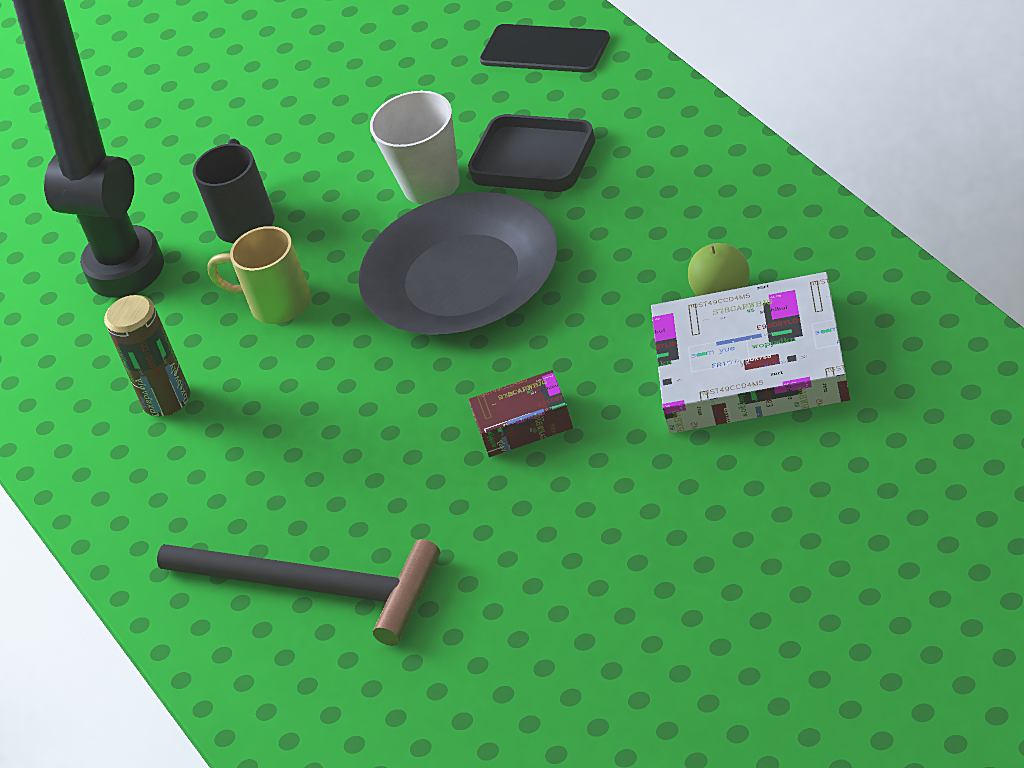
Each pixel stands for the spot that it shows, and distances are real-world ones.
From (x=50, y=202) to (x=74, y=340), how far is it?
153 millimetres

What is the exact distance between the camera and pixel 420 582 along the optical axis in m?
2.717

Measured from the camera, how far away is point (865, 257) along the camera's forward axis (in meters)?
2.921

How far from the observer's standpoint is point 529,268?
9.859ft

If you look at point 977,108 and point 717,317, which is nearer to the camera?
point 717,317

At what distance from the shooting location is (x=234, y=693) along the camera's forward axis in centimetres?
269.6

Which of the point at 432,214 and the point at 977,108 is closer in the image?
the point at 432,214

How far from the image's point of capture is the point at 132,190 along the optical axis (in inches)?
121.22

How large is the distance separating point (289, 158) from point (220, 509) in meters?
0.529

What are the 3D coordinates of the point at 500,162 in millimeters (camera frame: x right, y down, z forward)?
(-13, -244, 3145)

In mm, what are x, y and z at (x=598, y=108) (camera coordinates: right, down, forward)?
(96, -306, 3178)

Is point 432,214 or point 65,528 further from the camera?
point 432,214

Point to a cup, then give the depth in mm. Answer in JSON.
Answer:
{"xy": [418, 144], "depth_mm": 3050}

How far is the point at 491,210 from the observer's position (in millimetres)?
3074

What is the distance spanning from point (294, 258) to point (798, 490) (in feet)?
2.057

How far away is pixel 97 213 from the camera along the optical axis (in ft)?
9.992

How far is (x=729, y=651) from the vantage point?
2602mm

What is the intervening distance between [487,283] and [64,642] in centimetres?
118.7
